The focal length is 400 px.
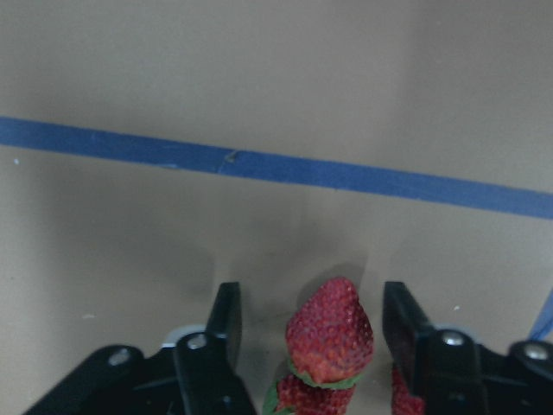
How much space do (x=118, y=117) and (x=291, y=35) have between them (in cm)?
6.2

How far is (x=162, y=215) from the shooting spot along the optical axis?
148mm

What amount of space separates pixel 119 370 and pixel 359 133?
100 mm

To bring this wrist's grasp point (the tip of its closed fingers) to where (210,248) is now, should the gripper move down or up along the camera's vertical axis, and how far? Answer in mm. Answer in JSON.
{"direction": "up", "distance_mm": 23}

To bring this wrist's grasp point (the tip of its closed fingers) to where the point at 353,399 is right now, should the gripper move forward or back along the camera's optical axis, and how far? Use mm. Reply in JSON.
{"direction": "forward", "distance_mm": 25}

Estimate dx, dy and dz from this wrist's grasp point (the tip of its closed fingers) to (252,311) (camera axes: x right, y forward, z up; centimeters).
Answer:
(-2.4, 0.5, -0.4)

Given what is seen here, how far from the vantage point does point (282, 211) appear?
5.82 inches

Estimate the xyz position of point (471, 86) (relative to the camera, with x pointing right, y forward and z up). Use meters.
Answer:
(0.061, 0.132, 0.039)

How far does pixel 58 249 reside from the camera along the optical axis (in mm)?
152

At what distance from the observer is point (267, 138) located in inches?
5.41

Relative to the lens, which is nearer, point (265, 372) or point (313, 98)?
point (313, 98)

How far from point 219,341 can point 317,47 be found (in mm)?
93

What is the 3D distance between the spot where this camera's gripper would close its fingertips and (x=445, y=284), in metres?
0.054

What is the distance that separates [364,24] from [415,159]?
0.048 metres

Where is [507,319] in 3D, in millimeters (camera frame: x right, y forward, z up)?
(94, 169, -47)

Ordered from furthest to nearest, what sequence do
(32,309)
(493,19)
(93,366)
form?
(32,309) > (493,19) > (93,366)

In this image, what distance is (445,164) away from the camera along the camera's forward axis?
14.2 cm

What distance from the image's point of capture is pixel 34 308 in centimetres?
16.2

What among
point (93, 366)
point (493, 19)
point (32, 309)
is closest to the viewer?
point (93, 366)

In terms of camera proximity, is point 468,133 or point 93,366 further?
point 468,133

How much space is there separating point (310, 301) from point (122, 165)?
0.084 metres

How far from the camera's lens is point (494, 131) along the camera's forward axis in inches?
5.43

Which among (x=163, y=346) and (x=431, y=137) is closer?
(x=163, y=346)

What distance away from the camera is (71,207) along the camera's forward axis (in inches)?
5.73

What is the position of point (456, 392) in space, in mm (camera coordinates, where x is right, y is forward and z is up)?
(34, 80, -37)

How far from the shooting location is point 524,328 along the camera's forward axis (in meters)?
0.171

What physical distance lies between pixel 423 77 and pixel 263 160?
5.9 centimetres
